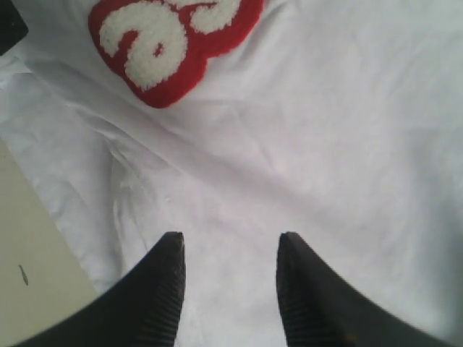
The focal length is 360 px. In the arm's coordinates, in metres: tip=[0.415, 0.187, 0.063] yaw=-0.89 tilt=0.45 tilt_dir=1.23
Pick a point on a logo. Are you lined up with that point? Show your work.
Logo: at (170, 43)
Going straight down, the gripper lands at: (256, 225)
Offset right in the image ~ -0.045 m
Offset up in the image ~ 0.092 m
Image right, in the arm's axes = (cos(yaw), sin(yaw)) = (cos(-0.89), sin(-0.89)) = (0.629, -0.777)
Image up, in the arm's axes = (-sin(yaw), cos(yaw)) = (0.777, 0.629)
Move = offset right * image right + offset up * image up = -0.045 * (0.629, -0.777) + 0.092 * (0.777, 0.629) = (0.043, 0.093) m
Target = tip + move = (0.415, 0.187) + (0.043, 0.093) = (0.458, 0.280) m
Length of the move = sqrt(0.043**2 + 0.093**2) = 0.102 m
Lined up (within 0.02 m)? 0.102 >= 0.02, so no
